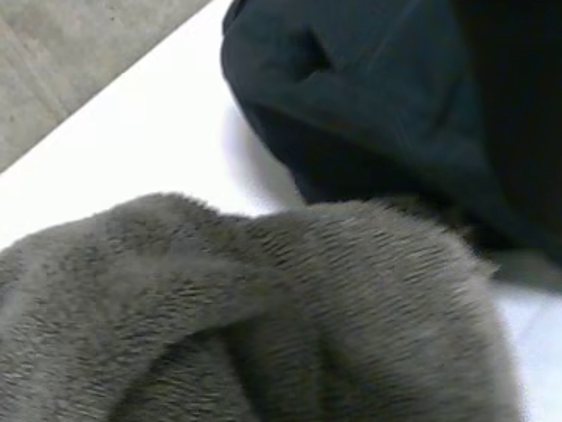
**Point <106, 11>: more than 30 centimetres from the lens or not?**
Yes

**Point <244, 132>: more than 86 centimetres from the lens or not?**
No

**Point <541, 382>: more than 16 centimetres from the lens or not?**
Yes

**Point <20, 76>: more than 80 centimetres from the lens or not?**
No

**Point <235, 137>: more than 100 centimetres from the lens or not?**
No

